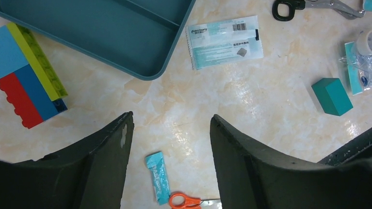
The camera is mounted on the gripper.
Prompt: Estimate depth: the teal sachet near (x=158, y=177). Roughly is fine.
Response: Close to 29 cm.

Prompt: Based on this photo, what's the distance between the teal sachet near (x=158, y=177) and the white packet near (x=225, y=42)? Roughly is fine.
Response: My estimate is 21 cm.

Prompt: How long is the white packet near (x=225, y=42) physically? Roughly is fine.
Response: About 10 cm, I think.

Prompt: How far is the toy brick block near (x=26, y=80) to the teal block near (x=331, y=96)? Roughly is fine.
Response: They're about 39 cm apart.

